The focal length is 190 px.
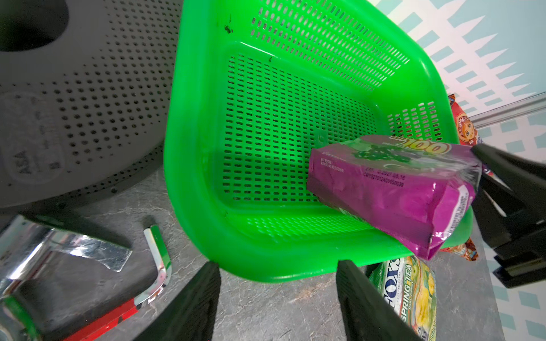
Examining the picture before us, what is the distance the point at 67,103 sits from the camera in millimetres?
103

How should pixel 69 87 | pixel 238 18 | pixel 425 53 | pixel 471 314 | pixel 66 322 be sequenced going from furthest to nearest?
pixel 471 314 → pixel 425 53 → pixel 238 18 → pixel 66 322 → pixel 69 87

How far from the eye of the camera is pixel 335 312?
23.2cm

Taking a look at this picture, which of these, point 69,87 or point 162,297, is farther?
point 162,297

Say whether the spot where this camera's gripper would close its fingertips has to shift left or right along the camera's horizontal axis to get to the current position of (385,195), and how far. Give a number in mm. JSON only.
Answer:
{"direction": "right", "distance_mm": 94}

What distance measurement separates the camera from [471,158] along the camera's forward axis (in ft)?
0.597

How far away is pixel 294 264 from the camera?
0.395 feet

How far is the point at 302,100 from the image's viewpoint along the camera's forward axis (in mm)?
283

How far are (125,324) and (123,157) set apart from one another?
12.3 cm

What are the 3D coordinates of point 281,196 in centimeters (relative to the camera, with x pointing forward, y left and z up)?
(23.0, -0.7, -3.5)

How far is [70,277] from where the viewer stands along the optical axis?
13.4 centimetres

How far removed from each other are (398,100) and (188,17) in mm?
359

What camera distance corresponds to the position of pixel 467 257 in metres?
0.384

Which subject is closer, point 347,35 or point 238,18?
point 238,18

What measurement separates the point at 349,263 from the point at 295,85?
246mm

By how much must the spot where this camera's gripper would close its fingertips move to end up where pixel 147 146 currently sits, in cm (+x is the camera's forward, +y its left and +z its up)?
(2.1, 7.9, 6.1)

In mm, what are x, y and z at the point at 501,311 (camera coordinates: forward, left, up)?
(505, -600, -362)

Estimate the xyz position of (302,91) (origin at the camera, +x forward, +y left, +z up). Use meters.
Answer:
(0.287, -0.040, 0.104)

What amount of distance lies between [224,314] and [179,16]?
23.9 cm

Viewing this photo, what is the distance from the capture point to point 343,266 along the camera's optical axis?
89 mm

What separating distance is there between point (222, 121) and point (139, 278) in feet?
0.502

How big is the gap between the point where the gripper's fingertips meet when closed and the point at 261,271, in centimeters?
1.8

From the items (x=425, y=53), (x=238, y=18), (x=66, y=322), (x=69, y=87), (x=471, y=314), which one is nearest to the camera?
(x=69, y=87)

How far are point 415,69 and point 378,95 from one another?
0.214 ft

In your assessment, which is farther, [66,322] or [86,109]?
[66,322]

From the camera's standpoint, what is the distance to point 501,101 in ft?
1.719

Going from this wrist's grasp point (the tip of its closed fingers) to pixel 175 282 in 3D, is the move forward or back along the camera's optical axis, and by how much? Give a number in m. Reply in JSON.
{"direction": "forward", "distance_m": 0.068}
